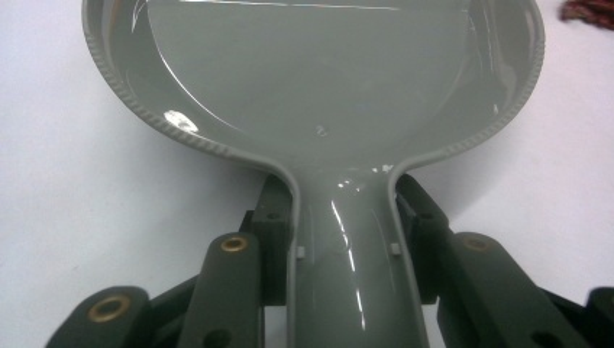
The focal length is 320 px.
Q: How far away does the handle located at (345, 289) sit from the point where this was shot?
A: 3 inches
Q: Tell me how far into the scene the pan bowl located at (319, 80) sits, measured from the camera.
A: 6 inches
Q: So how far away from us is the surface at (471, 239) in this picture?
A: 3 inches
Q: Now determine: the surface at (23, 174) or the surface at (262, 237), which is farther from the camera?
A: the surface at (23, 174)
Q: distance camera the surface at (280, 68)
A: 6 inches
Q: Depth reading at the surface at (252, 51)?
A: 6 inches
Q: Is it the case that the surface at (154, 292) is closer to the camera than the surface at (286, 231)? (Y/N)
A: N
